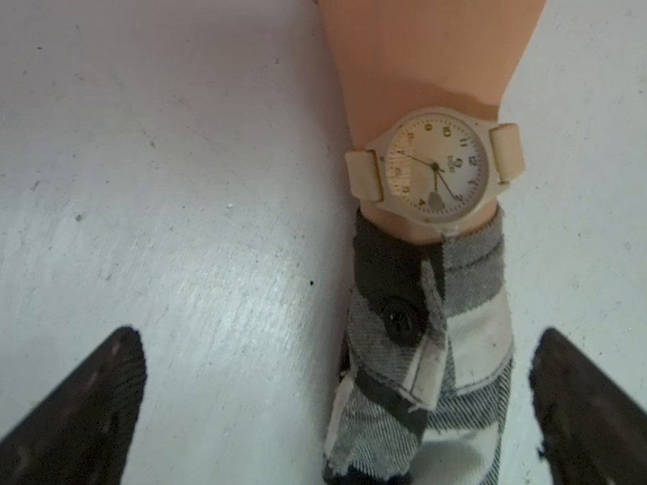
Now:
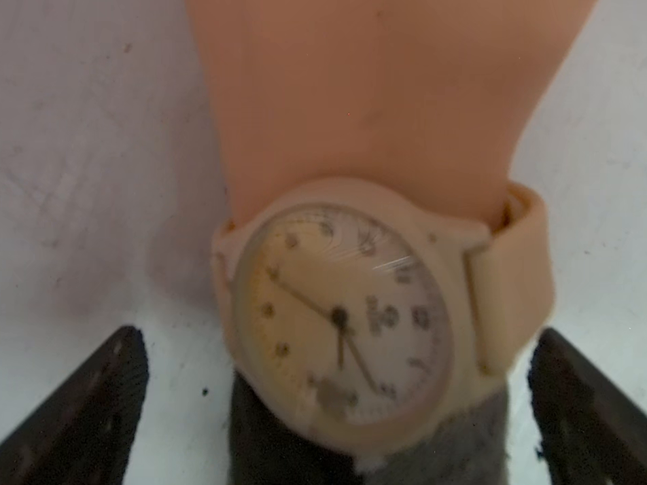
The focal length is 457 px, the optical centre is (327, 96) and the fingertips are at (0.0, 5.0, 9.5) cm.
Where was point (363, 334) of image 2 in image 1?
[447, 172]
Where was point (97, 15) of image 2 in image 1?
[261, 42]
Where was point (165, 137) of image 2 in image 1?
[295, 114]
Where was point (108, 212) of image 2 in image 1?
[260, 161]
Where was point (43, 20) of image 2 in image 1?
[231, 45]
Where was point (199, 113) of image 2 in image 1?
[315, 101]
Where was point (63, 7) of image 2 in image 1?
[243, 38]
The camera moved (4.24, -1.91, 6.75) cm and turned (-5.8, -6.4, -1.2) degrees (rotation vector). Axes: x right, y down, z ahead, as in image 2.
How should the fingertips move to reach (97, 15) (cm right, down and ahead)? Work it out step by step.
Match in image 1: (261, 42)
Lens distortion: small
Without the rotation = (261, 42) rotated by (5.8, 6.4, 1.2) degrees = (313, -6)
Disparity in x = 313 - 97 = 216 px
Pixels from centre = 313 - 327 = -14 px
Depth = (focal length × move right - pixels from centre × move ahead) / disparity = (457 × 4.24 - (-14) × 6.75) / 216 = (1937.68 - (-94.5)) / 216 = 2032.18 / 216 = 9.4 cm
Right of the camera = (x - centre x) × depth / focal length = (97 - 327) × 9.4 / 457 = -4.7 cm
Down from the camera = (y - centre y) × depth / focal length = (15 - 96) × 9.4 / 457 = -1.7 cm
From the fingertips = (right, down, depth) - fingertips = (-4.7, -1.7, 9.4) - (0.0, 5.0, 9.5) = (-4.7, -6.7, -0.1) cm
If I closed now, would that point be between the fingertips? no
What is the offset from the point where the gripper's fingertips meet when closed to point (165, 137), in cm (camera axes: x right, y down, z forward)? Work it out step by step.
Match in image 1: (295, 114)
Lens distortion: small
Without the rotation = (295, 114) rotated by (5.8, 6.4, 1.2) degrees = (346, 68)
Disparity in x = 346 - 165 = 181 px
Pixels from centre = 346 - 327 = 19 px
Depth = (focal length × move right - pixels from centre × move ahead) / disparity = (457 × 4.24 - 19 × 6.75) / 181 = (1937.68 - 128.25) / 181 = 1809.43 / 181 = 10.0 cm
Right of the camera = (x - centre x) × depth / focal length = (165 - 327) × 10.0 / 457 = -3.5 cm
Down from the camera = (y - centre y) × depth / focal length = (137 - 96) × 10.0 / 457 = 0.9 cm
From the fingertips = (right, down, depth) - fingertips = (-3.5, 0.9, 10.0) - (0.0, 5.0, 9.5) = (-3.5, -4.1, 0.5) cm
If I closed now, would that point be between the fingertips? no
